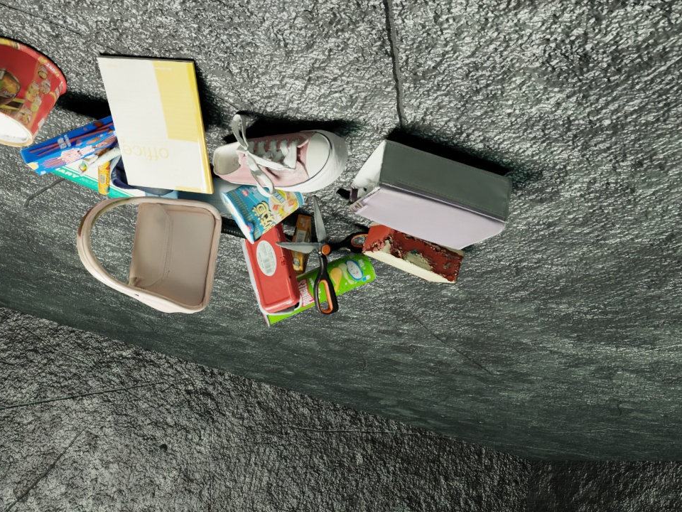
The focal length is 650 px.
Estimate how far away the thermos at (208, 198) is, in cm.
116.8
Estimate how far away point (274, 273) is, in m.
1.172
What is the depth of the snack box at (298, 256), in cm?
127.9
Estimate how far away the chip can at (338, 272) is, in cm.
128.8
